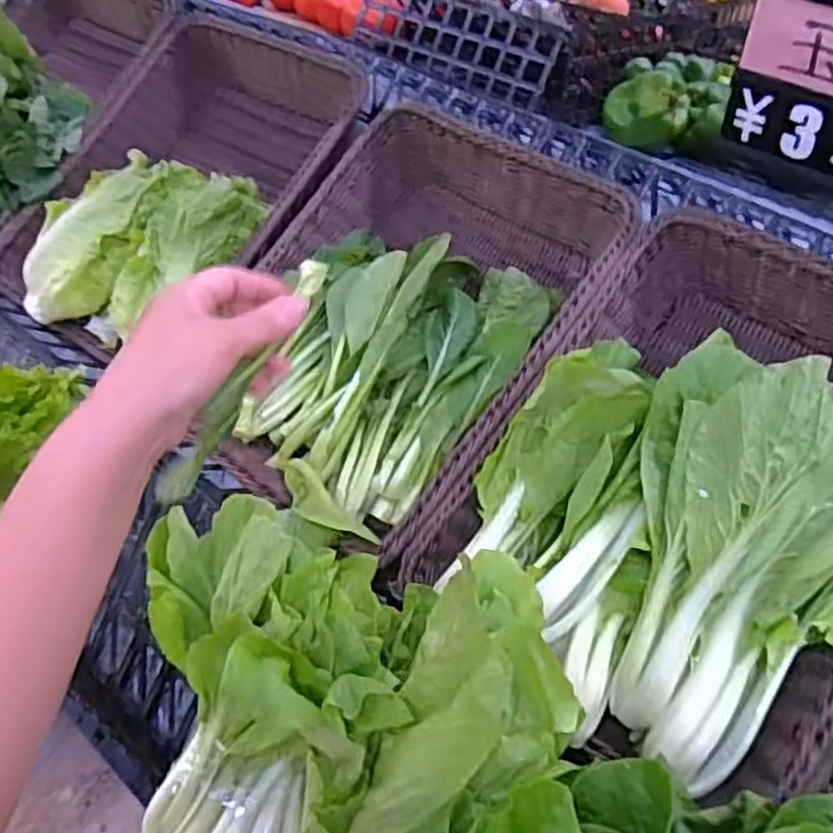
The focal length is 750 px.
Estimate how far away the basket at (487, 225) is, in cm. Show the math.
Endpoints: (620, 188), (396, 591)
True span ≈ 43.3 cm
Apparent span = √((620 − 396)² + (591 − 188)²) = 461 px
Depth = focal length × true span ÷ apparent span = 750 × 43.3 ÷ 461 = 70.4 cm
